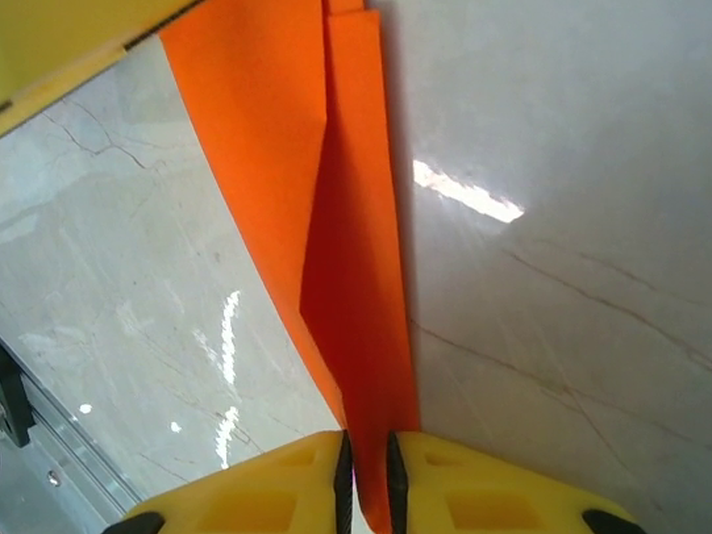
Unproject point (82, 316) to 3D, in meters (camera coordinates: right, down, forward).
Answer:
(-0.091, 0.016, 0.173)

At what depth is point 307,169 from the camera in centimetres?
7.7

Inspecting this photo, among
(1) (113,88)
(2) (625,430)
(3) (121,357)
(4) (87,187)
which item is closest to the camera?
(2) (625,430)

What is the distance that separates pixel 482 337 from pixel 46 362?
21.6cm

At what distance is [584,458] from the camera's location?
2.75 inches

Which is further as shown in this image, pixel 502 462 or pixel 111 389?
pixel 111 389

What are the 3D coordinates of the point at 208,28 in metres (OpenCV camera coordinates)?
(-0.023, -0.037, 0.079)

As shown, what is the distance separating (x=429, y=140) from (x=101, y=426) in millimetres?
200

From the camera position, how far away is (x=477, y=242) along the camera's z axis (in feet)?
0.22

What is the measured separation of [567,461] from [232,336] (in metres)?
0.07

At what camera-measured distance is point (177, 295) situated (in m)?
0.12

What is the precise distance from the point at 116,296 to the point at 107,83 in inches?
2.52

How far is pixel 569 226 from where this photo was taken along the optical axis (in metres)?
0.06

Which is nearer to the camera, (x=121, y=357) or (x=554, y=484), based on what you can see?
(x=554, y=484)

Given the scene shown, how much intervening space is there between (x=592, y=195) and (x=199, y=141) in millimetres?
70

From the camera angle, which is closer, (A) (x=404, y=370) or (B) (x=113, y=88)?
(A) (x=404, y=370)

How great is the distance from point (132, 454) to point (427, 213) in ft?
0.58

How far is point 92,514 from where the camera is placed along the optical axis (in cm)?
28.1

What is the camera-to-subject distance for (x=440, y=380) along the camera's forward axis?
0.266ft

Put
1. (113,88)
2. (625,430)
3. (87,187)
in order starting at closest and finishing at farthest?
(625,430)
(113,88)
(87,187)

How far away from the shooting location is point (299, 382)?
106 mm

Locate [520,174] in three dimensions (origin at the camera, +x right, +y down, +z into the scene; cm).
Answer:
(1.9, -1.1, 6.0)

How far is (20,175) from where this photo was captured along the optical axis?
15.8 centimetres
